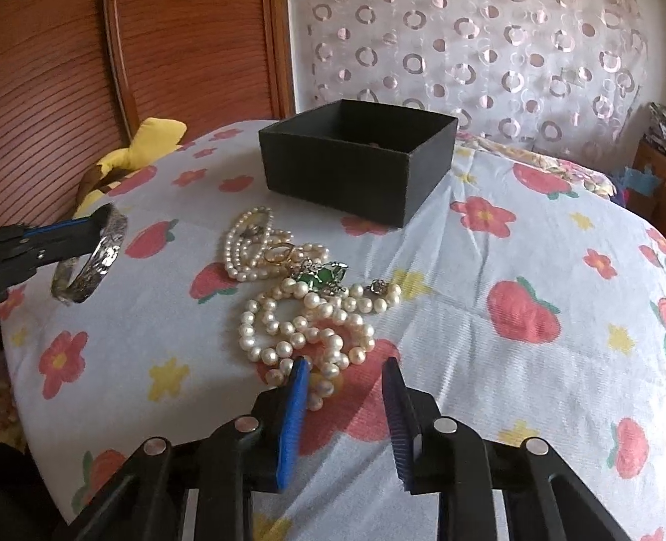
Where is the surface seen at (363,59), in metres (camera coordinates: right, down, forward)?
(0.190, -1.448, 1.725)

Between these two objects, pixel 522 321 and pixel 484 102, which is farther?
pixel 484 102

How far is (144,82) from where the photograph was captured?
2.136 ft

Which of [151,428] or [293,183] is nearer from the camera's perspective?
[151,428]

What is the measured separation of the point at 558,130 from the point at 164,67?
2.08 meters

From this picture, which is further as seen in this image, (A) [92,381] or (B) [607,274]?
(B) [607,274]

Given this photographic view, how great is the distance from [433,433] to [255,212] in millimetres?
211

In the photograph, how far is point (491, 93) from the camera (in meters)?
1.50

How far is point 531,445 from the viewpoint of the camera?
0.192 feet

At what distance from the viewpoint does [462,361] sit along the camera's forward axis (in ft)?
0.43

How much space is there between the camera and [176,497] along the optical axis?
5.4cm

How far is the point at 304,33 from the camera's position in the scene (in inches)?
68.00

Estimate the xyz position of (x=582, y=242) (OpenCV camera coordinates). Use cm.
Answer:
(20.9, -2.8, 19.5)

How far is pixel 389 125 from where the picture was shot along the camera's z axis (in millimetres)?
282

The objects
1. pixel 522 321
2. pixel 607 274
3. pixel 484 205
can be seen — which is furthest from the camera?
pixel 484 205

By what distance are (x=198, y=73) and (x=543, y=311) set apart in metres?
1.13

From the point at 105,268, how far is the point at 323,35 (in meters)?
2.30

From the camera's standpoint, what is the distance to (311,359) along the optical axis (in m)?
0.14

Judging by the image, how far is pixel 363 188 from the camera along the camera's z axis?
0.20 meters

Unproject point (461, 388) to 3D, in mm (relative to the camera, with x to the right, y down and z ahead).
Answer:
(58, 52, 122)

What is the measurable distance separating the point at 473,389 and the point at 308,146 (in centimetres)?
18.5

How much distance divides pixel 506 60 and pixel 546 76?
0.862 feet

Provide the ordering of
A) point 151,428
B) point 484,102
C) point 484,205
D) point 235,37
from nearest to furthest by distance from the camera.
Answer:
1. point 151,428
2. point 484,205
3. point 235,37
4. point 484,102
